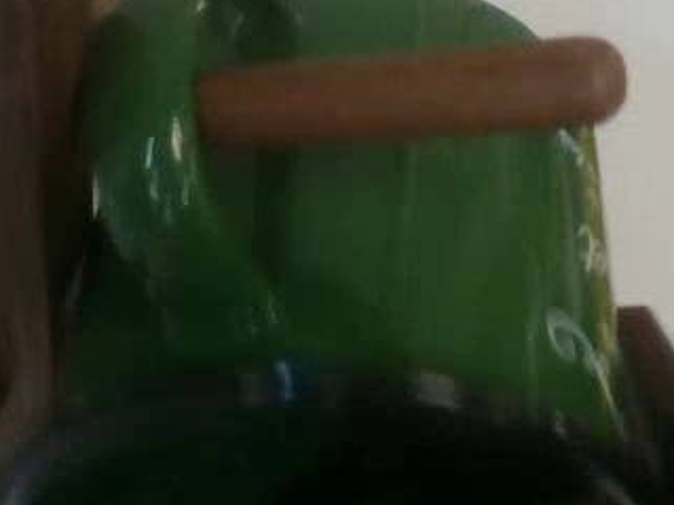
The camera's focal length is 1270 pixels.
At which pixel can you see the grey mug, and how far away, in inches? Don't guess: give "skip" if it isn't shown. skip
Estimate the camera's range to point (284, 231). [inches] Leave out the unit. 5.8
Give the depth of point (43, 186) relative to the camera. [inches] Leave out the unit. 5.9
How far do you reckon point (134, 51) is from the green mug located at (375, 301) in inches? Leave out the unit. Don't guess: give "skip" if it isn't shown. 1.6
